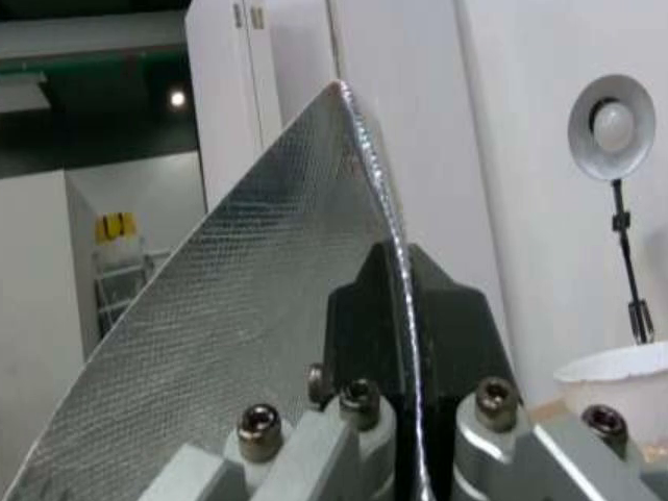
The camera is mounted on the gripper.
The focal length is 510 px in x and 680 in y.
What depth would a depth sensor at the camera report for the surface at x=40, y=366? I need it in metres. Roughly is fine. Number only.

3.1

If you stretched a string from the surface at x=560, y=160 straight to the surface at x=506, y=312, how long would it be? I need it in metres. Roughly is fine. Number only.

0.4

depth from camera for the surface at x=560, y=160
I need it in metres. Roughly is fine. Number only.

1.2

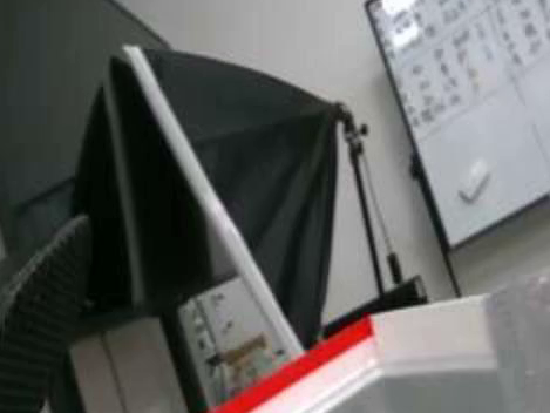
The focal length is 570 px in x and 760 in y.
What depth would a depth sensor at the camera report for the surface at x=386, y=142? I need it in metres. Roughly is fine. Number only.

2.6

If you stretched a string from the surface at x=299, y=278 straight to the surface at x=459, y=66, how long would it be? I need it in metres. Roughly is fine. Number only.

1.4

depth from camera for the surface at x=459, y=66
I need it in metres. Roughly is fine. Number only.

2.4

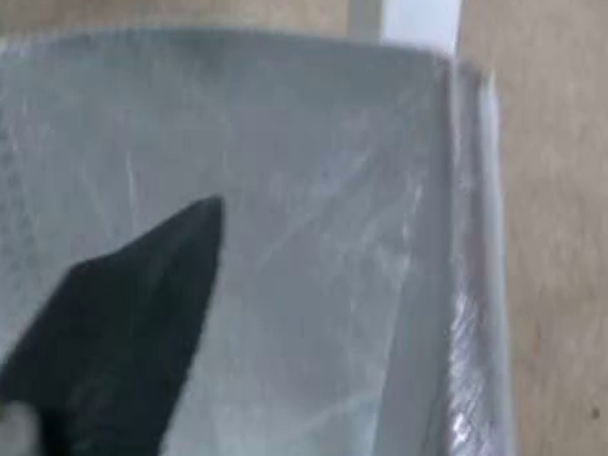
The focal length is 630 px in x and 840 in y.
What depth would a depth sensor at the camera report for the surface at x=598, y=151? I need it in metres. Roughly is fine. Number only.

0.6

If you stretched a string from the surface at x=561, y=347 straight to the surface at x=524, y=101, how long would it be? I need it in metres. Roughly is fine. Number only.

0.2

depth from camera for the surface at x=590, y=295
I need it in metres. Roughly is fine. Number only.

0.5

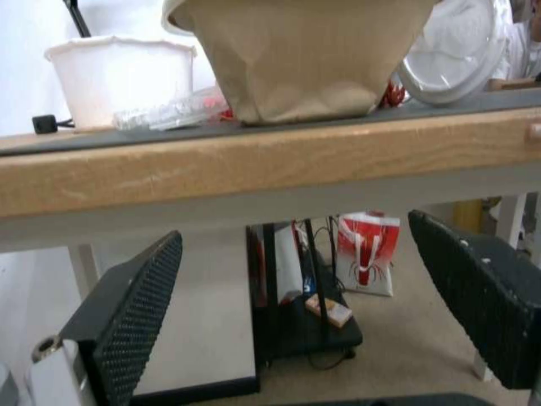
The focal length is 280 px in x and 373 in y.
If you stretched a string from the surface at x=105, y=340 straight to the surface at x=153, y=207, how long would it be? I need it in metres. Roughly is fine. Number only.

0.1

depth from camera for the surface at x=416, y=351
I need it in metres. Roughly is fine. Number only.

1.1

